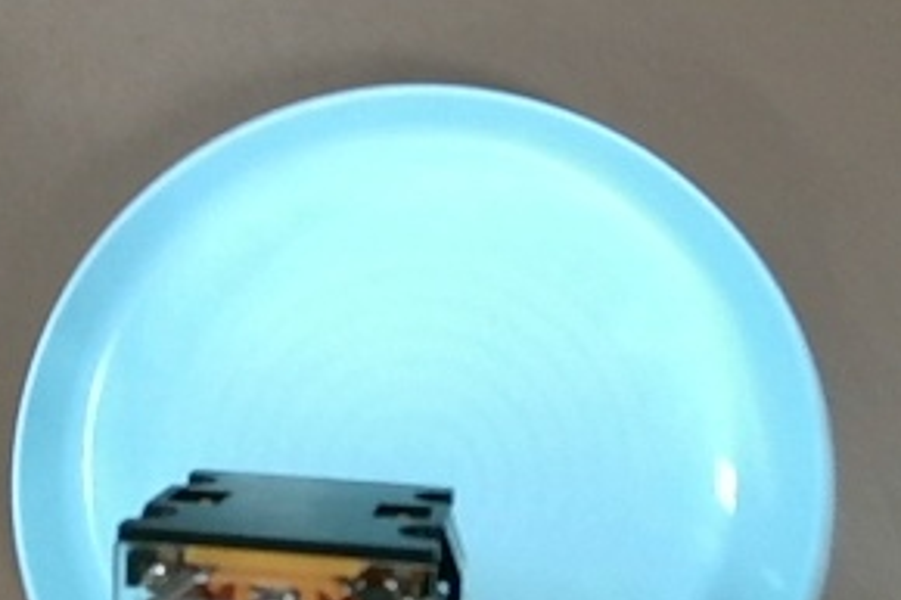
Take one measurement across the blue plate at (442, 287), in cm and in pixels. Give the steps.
Real size: about 18.2 cm
Opposite edges: (46, 338), (830, 518)
Apparent size = sqrt((830 - 46)^2 + (518 - 338)^2) = 804 px
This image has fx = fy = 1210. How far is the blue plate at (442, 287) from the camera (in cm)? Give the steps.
Depth = focal length * real size / apparent size = 1210 * 18.2 / 804 = 27.4 cm
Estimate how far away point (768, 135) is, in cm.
28.1
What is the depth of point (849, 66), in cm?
27.8
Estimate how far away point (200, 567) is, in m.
0.13
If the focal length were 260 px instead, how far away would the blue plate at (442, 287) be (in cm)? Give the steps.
Depth = focal length * real size / apparent size = 260 * 18.2 / 804 = 5.9 cm
